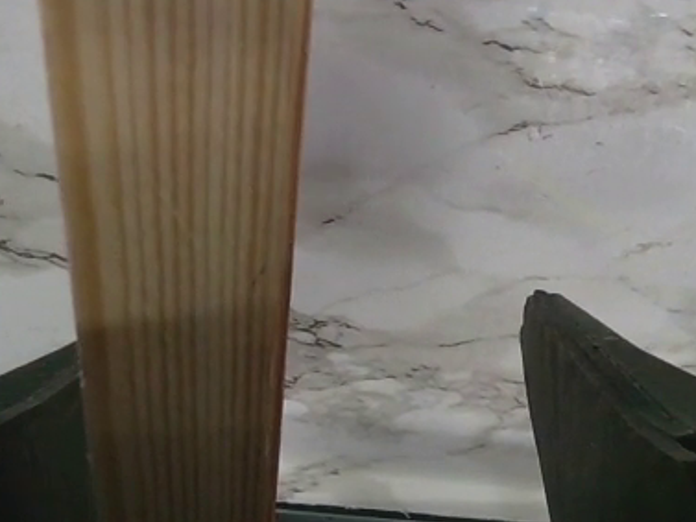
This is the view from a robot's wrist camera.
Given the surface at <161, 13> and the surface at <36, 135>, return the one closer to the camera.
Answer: the surface at <161, 13>
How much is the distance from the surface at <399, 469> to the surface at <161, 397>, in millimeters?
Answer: 174 mm
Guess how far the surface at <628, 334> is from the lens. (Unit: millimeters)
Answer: 207 mm
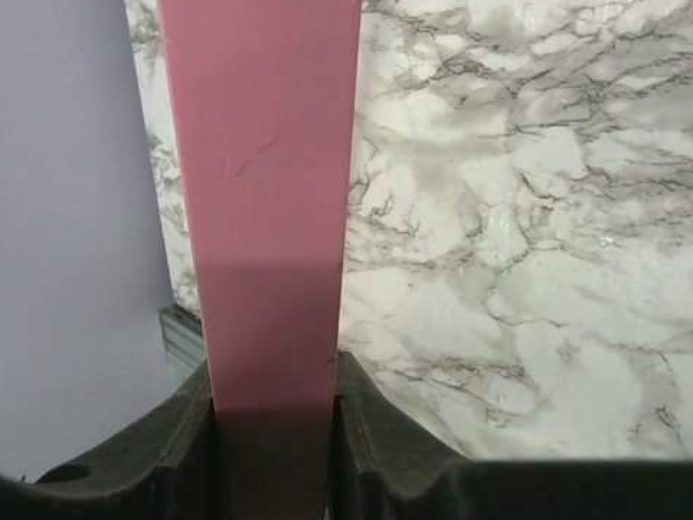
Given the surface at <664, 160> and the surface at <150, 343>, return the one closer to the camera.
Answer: the surface at <664, 160>
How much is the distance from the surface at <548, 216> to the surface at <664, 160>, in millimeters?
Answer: 69 mm
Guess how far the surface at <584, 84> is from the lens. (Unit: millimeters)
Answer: 305 mm
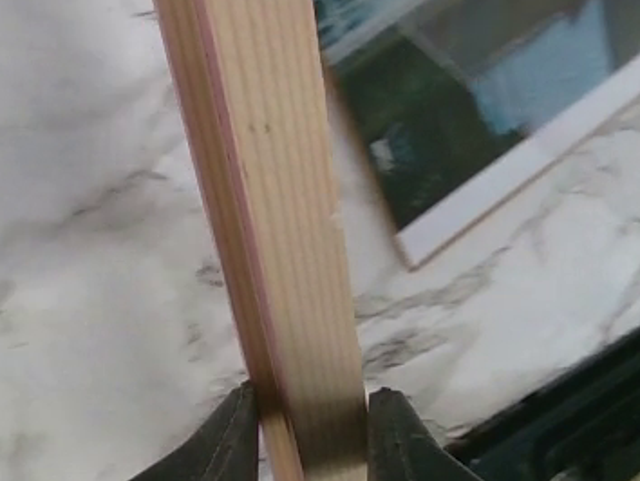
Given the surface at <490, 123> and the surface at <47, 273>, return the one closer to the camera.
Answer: the surface at <47, 273>
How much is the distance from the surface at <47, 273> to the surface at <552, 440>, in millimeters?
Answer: 244 mm
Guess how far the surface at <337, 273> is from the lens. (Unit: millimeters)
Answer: 124 mm
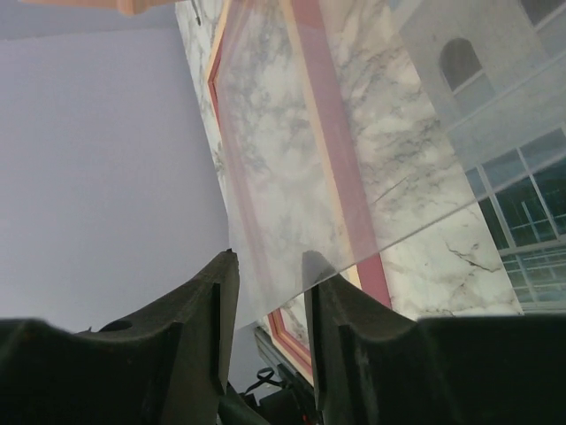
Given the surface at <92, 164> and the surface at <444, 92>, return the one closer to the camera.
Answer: the surface at <444, 92>
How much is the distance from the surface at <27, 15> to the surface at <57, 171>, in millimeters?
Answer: 297 mm
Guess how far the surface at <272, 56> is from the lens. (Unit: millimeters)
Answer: 327 mm
